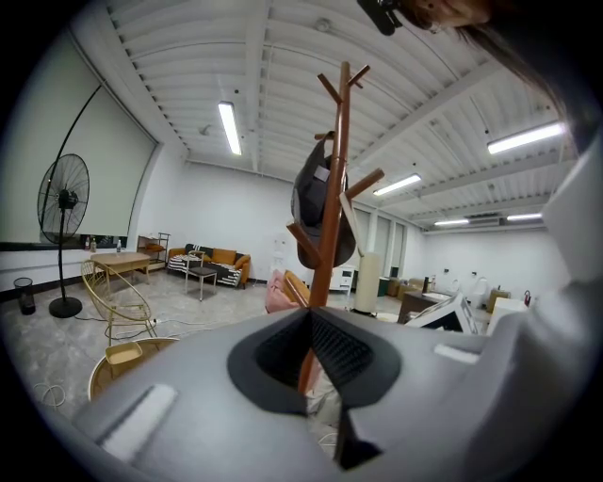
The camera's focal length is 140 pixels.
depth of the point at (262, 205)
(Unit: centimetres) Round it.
321
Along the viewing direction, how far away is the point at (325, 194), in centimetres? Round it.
29
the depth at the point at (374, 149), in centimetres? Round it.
184
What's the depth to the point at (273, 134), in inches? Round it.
81
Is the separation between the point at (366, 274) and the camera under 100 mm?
No
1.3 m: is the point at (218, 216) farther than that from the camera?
Yes
